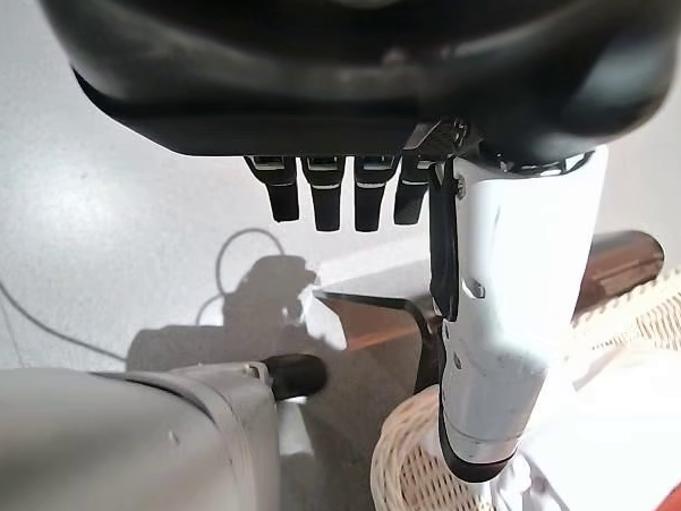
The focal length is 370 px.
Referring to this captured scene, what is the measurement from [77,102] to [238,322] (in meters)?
0.420

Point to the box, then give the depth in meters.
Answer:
[613, 265], 0.333 meters

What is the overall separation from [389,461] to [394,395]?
418mm

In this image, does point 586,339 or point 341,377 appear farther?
point 341,377

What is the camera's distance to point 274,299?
0.591 meters

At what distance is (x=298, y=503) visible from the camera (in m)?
0.557

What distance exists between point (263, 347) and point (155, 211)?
0.267 m

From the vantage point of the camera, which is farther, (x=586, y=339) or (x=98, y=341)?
(x=98, y=341)

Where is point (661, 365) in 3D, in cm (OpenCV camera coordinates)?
(24.0, 8.2, 27.0)

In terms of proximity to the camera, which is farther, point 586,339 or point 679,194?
point 679,194

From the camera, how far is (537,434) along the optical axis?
0.242 metres

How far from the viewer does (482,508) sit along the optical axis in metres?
0.261

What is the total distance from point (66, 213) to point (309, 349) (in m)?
0.414

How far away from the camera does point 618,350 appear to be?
28.3 centimetres

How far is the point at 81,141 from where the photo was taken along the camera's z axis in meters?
0.571

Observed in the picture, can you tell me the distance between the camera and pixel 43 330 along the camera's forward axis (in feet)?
1.716

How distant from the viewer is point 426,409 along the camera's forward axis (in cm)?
22.6

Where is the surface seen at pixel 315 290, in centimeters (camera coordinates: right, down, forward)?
(-4.1, 5.8, 60.5)
